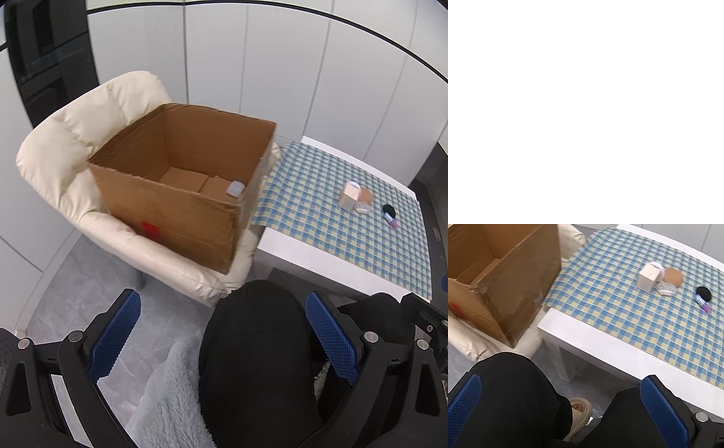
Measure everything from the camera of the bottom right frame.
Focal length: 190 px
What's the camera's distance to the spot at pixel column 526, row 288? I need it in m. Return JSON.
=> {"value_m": 0.395}
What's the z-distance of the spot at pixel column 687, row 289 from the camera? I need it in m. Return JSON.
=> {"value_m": 0.489}
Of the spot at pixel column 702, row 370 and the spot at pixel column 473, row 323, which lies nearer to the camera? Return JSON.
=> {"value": "spot at pixel column 702, row 370"}
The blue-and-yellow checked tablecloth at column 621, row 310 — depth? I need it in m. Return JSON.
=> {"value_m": 0.454}
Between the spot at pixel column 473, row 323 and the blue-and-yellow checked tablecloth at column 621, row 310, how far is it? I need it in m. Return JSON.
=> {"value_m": 0.379}
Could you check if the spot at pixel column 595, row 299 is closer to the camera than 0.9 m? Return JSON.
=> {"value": true}
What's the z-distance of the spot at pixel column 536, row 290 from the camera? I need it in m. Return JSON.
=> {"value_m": 0.441}
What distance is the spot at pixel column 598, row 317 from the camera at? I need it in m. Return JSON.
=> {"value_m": 0.443}
